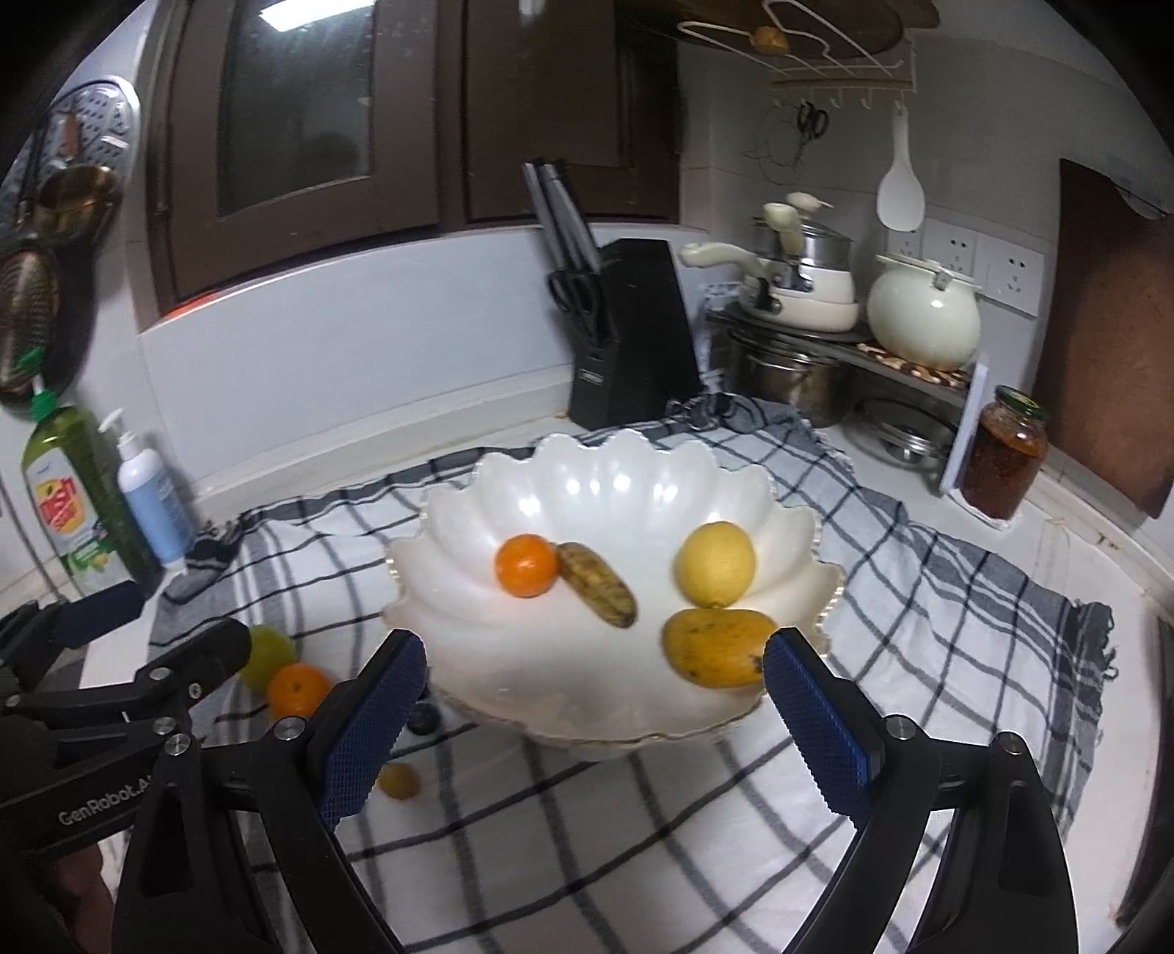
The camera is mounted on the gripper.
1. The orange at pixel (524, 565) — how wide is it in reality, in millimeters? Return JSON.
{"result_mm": 47}
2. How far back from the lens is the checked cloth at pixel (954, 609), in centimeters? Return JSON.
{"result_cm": 28.4}
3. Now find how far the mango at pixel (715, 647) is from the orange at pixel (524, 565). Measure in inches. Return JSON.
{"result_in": 5.4}
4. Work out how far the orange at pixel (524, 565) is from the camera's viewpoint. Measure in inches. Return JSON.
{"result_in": 11.9}
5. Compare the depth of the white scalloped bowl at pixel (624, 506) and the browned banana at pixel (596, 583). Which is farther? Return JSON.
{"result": "white scalloped bowl"}
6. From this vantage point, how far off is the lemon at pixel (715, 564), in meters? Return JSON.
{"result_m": 0.281}
